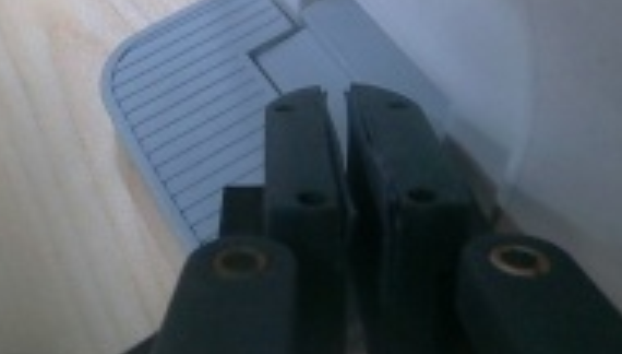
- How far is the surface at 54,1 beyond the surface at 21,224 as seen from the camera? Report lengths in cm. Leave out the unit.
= 2.7
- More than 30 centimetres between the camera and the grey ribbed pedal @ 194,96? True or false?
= False
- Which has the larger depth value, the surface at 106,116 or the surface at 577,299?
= surface at 106,116
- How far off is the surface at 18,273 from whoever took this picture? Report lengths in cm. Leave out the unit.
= 12.5
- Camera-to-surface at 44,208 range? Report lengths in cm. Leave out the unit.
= 13.2
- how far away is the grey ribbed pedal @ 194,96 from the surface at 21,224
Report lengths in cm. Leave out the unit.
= 4.1
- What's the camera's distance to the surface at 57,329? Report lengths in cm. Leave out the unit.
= 12.1
